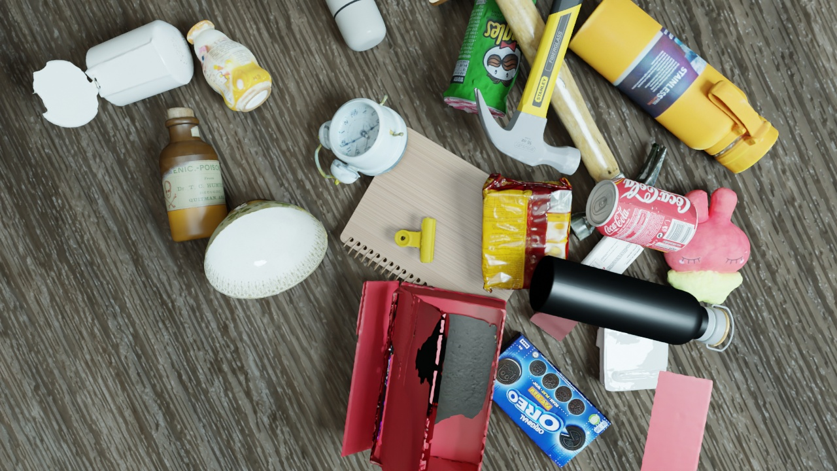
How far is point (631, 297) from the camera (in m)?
0.62
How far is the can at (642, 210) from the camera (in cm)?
64.5
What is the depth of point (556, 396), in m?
0.70
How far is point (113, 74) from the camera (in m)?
0.65
